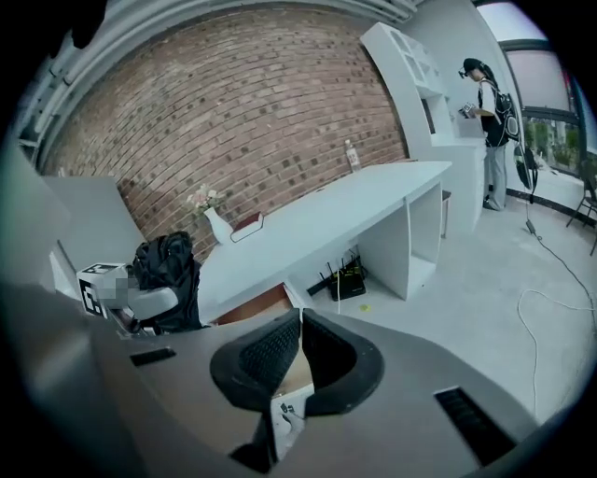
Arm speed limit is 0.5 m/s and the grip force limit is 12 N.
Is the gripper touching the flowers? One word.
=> No
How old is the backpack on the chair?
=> The photo can't show how old the backpack is.
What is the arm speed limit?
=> The arm speed limit is 0.5 m/s.
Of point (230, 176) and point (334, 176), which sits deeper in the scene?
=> point (334, 176)
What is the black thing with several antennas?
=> A wireless router
